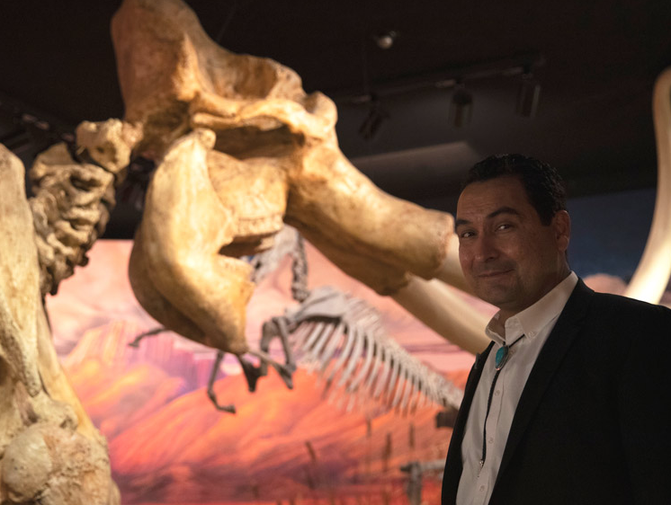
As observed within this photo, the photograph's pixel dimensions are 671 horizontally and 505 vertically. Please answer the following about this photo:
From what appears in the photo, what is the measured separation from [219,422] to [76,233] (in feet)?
15.0

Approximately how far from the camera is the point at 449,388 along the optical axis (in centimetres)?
463

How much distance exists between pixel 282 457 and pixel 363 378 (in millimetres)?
1628

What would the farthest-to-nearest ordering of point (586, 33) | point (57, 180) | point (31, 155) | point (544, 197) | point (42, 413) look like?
point (31, 155), point (586, 33), point (57, 180), point (42, 413), point (544, 197)

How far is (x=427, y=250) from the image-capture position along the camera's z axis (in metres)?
2.21

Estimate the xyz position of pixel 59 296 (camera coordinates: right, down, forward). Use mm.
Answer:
(-2470, 399, 6711)

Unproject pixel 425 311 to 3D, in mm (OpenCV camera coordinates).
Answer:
(318, 207, 2638)

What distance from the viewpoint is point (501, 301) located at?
3.48 ft

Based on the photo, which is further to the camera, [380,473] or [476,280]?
[380,473]

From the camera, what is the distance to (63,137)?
3.76m

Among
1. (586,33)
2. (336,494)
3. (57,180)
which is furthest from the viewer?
(336,494)

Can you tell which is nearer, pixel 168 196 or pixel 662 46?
pixel 168 196

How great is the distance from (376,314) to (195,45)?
273cm

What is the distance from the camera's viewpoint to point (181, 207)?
1.87 meters

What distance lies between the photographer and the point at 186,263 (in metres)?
1.85

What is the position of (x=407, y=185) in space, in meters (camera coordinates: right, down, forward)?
(0.43, -0.39, 4.42)

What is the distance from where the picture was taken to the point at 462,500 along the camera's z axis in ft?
3.45

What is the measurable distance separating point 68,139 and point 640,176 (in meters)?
3.26

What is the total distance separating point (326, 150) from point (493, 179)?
1174 millimetres

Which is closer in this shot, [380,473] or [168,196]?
[168,196]

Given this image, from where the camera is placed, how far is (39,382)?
5.34 ft

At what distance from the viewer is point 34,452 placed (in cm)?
153

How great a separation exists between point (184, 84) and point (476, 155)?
243 cm
